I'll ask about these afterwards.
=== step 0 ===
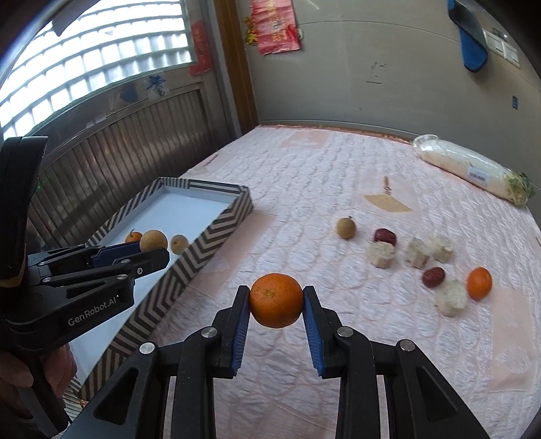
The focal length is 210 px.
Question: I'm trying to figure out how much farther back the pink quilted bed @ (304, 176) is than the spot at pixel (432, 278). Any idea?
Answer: 185 mm

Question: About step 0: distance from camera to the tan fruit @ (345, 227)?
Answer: 219 mm

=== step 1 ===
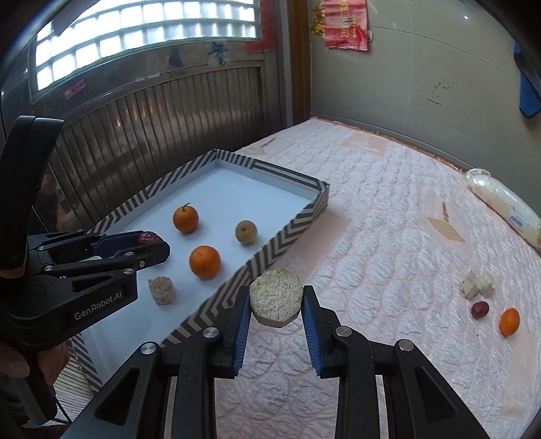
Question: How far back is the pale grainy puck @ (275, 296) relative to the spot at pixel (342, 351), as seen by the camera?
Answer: 40 mm

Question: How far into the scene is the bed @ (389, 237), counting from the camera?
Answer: 227 mm

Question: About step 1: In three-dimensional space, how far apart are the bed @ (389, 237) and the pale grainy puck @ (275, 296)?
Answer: 187 mm

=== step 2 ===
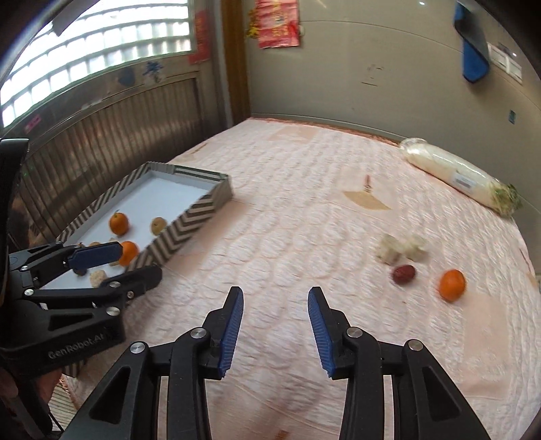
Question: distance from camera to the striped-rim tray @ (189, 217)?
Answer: 227 mm

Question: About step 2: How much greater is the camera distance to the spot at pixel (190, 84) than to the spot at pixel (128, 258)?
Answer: 302 mm

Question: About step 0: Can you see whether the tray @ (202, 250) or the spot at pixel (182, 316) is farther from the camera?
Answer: the tray @ (202, 250)

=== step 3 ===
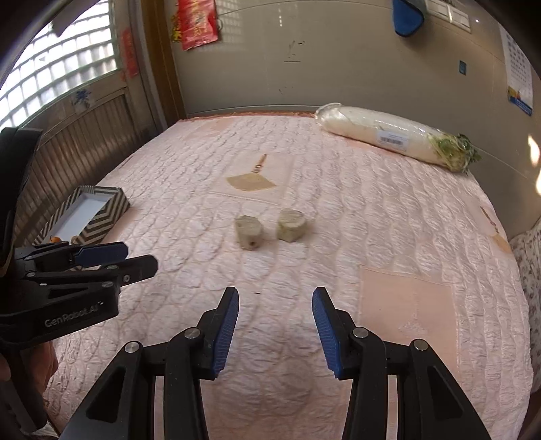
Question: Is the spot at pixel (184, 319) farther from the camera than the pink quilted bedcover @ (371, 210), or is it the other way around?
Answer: the pink quilted bedcover @ (371, 210)

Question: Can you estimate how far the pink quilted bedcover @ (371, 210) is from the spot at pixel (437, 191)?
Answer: 140 mm

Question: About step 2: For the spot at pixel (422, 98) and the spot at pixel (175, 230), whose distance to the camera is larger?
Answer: the spot at pixel (422, 98)

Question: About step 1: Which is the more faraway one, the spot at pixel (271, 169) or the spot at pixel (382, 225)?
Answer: the spot at pixel (271, 169)

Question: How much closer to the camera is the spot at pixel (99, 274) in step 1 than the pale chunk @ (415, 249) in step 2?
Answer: 110 mm

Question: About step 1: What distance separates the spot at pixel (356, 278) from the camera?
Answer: 191 mm

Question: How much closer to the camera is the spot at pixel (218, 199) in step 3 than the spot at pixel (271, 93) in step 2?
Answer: 406 mm

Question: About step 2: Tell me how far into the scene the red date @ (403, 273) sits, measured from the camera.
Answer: 177 mm

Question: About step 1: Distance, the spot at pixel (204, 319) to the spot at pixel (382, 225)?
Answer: 231 mm

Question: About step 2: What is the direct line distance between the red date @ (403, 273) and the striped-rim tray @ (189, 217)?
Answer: 240 mm

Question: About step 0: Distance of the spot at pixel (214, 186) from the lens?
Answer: 298 mm

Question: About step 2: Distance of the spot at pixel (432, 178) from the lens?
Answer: 329 mm

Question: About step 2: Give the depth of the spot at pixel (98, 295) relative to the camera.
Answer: 81 mm

